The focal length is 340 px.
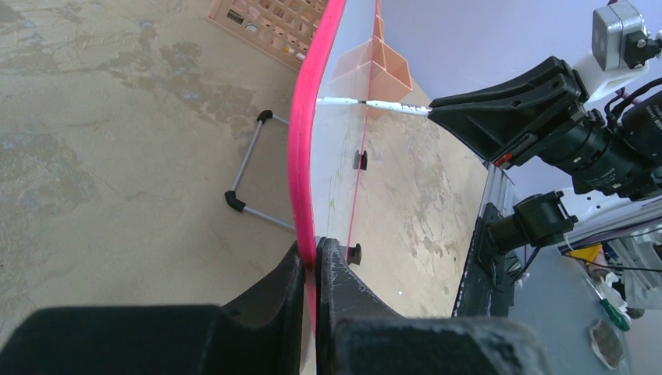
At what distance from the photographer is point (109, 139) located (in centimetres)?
30.9

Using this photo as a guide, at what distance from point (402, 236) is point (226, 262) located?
11.19 inches

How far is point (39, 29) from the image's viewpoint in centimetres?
31.5

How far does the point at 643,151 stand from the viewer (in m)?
0.310

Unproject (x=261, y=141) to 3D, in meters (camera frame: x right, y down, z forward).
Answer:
(-0.094, -0.063, 0.425)

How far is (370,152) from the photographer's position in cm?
56.7

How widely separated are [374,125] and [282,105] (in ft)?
0.656

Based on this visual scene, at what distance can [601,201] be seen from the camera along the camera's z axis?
0.536 metres

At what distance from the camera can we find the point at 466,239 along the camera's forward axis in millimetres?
635

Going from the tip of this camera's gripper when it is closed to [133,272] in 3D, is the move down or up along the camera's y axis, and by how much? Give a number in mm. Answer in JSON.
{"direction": "down", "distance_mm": 42}

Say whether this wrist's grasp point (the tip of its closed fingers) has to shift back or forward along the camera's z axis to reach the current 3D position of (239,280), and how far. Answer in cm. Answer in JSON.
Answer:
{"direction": "forward", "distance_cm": 17.7}

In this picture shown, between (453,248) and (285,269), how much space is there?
21.34 inches

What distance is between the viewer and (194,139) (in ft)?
1.198

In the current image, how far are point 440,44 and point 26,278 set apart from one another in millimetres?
858

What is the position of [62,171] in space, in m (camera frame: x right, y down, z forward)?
(-0.226, -0.016, 0.274)

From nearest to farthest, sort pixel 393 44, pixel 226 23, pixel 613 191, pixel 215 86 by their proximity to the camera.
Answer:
1. pixel 613 191
2. pixel 215 86
3. pixel 226 23
4. pixel 393 44

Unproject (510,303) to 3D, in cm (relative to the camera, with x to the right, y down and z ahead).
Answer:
(31.9, 20.5, 60.6)

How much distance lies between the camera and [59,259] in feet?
0.811

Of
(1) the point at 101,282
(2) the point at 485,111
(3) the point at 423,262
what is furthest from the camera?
(3) the point at 423,262

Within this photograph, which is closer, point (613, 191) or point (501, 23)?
point (613, 191)

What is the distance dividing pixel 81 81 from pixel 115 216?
0.467 ft

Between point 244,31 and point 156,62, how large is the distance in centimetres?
15.1

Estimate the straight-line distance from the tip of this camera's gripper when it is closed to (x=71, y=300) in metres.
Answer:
0.214

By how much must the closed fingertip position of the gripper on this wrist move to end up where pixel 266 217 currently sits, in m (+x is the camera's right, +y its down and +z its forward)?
(-0.070, 0.005, 0.226)

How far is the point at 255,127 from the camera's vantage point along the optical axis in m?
0.429

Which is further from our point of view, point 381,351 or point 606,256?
point 606,256

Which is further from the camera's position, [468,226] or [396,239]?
[468,226]
